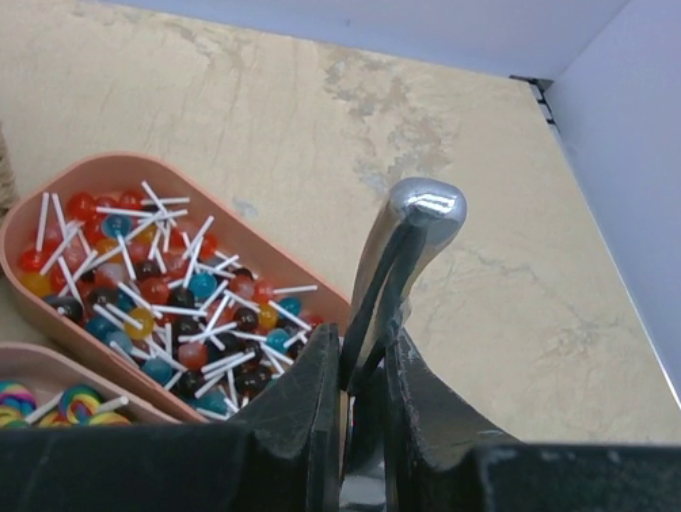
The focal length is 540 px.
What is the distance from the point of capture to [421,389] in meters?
0.102

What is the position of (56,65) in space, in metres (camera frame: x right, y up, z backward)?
(-0.185, 0.124, -0.359)

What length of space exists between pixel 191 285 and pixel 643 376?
1.189 ft

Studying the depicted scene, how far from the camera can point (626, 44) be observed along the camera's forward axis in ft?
1.716

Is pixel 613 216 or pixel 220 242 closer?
pixel 220 242

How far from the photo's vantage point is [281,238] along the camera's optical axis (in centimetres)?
35.6

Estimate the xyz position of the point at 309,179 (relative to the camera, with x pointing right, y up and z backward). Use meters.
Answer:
(-0.022, 0.055, -0.391)

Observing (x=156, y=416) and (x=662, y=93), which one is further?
(x=662, y=93)

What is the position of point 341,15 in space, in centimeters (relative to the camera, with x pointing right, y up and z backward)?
(0.1, 21.3, -47.9)

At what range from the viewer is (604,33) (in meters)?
0.548

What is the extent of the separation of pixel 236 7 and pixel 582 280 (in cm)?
37.1

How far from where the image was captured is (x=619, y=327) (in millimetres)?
438

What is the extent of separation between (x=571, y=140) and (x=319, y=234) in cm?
36.1

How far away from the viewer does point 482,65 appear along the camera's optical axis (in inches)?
22.09

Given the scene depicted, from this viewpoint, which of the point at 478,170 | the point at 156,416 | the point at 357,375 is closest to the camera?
the point at 357,375

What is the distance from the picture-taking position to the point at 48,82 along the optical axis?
1.149 ft

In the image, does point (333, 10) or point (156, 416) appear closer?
point (156, 416)

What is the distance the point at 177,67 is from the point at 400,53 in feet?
0.741

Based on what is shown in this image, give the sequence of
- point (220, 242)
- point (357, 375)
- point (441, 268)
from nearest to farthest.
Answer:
point (357, 375)
point (220, 242)
point (441, 268)

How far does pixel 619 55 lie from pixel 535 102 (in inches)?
3.60

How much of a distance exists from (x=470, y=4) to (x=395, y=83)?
10.3 cm

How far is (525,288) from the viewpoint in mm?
419

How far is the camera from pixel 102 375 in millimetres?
258
